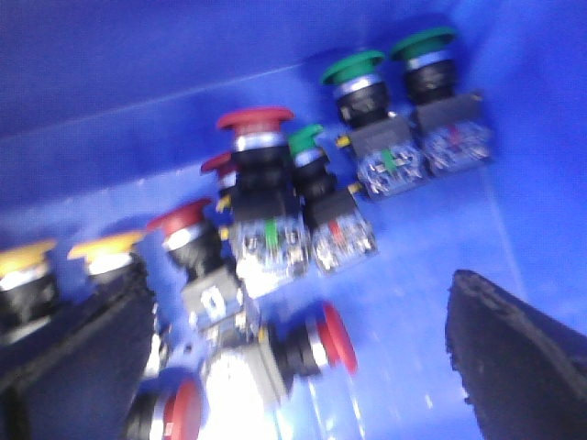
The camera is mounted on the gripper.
The distance between the camera and the spot at column 111, row 205 comes out to 26.2 centimetres.
Depth comparison of the spot at column 392, row 238 and the spot at column 54, row 374: the farther is the spot at column 392, row 238.
Of the spot at column 549, row 50 and the spot at column 452, row 310, the one sitting further away is the spot at column 549, row 50.
The extra depth of the spot at column 258, row 122 over the spot at column 492, row 328 is 12.1 centimetres.
